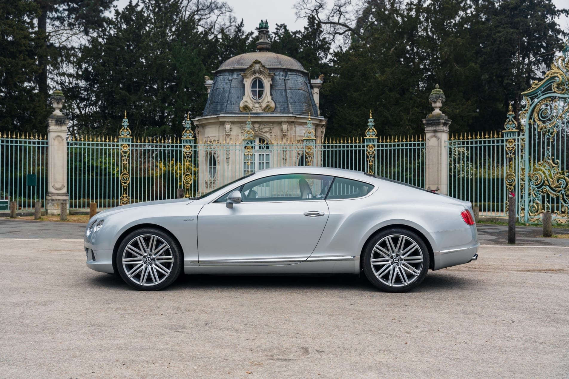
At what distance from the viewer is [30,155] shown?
28.3m

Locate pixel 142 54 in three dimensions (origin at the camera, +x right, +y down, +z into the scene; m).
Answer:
(-10.03, -9.55, 41.91)

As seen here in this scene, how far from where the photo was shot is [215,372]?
13.0 ft

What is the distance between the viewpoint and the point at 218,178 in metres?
28.0

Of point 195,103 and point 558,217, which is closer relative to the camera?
point 558,217

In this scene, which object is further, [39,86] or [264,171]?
[39,86]

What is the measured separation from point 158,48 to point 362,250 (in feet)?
128

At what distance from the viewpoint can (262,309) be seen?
19.1ft

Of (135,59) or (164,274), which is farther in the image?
(135,59)

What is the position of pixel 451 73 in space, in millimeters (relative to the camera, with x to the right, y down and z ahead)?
(10541, -7339, 37500)

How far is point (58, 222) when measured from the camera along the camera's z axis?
58.2ft

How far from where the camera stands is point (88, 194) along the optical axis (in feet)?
89.7

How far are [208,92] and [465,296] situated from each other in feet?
112

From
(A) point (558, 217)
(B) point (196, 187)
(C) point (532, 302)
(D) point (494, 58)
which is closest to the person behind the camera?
(C) point (532, 302)

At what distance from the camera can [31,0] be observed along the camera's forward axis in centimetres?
3781

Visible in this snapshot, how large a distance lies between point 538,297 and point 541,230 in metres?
9.69

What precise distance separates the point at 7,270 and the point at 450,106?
31893mm

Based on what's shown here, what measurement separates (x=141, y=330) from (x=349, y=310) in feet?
6.61

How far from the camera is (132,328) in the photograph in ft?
16.6

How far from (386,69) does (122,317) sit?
114 feet

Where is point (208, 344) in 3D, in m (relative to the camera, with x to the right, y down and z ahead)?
(-0.59, 1.20, 4.61)

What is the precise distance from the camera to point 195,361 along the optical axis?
4188 mm

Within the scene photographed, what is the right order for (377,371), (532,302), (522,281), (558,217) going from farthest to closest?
(558,217) > (522,281) > (532,302) > (377,371)
